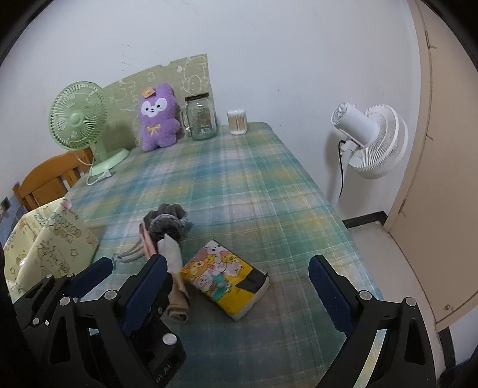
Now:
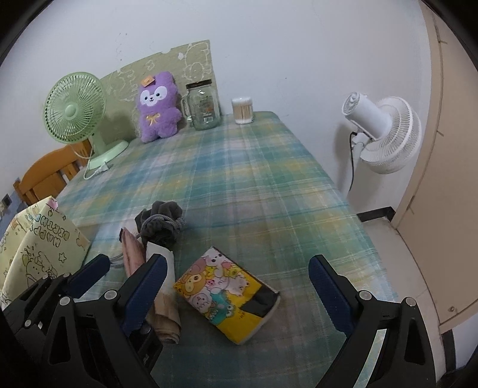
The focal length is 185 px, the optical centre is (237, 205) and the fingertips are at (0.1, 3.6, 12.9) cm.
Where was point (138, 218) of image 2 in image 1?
[147, 217]
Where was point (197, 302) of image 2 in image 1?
[200, 283]
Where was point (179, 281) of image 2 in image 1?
[185, 267]
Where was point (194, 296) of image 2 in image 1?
[198, 278]
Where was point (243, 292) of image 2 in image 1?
[238, 274]
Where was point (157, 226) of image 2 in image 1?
[164, 224]
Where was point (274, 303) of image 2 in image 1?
[264, 282]
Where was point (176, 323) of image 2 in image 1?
[186, 300]
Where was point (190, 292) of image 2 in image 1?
[194, 275]
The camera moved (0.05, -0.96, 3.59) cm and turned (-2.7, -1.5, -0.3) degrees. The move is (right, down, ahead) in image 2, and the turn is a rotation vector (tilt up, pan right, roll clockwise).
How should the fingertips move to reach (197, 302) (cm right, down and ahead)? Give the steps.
In image 1: (200, 283)
Lens distortion: too large to triangulate
Depth ~ 12.0 cm
Right of the camera ~ -3.0 cm
Down from the camera ~ 7.2 cm
Offset = (right, down, depth) - fingertips = (-3.0, 7.2, 12.0) - (0.1, 3.6, 12.9) = (-3.1, 3.6, -0.9) cm
Between the fingers? no
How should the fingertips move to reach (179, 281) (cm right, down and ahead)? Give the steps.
In image 1: (185, 267)
Lens distortion: too large to triangulate
Depth ~ 13.5 cm
Right of the camera ~ -4.7 cm
Down from the camera ~ 6.2 cm
Offset = (right, down, depth) - fingertips = (-4.7, 6.2, 13.5) - (0.1, 3.6, 12.9) = (-4.8, 2.6, 0.6) cm
Between the fingers? no
